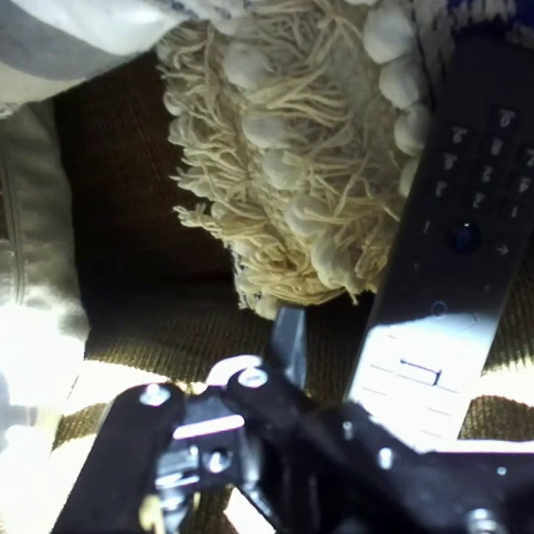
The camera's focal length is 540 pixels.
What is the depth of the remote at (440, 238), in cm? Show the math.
True size ≈ 4.2 cm
Edge pixels: (399, 224), (517, 264)
Apparent size = √((517 − 399)² + (264 − 224)²) = 125 px
Depth = focal length × true size ÷ apparent size = 540 × 4.2 ÷ 125 = 18.1 cm
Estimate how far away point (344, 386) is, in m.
0.257
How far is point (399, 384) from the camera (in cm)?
20.1
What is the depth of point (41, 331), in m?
0.244
